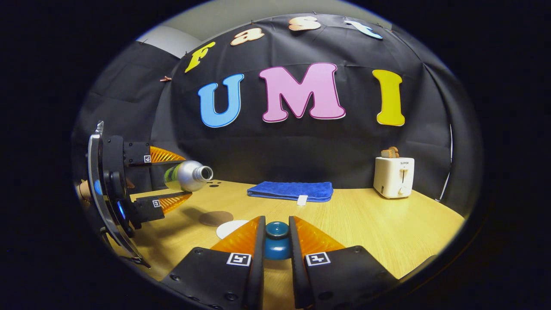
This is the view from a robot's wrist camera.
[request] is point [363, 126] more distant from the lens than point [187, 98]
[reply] no
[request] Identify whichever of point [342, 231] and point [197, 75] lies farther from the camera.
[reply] point [197, 75]
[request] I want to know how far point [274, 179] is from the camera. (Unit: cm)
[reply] 69.5 cm
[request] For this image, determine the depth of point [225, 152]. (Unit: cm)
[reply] 75.9 cm
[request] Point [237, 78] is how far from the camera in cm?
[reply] 62.7 cm
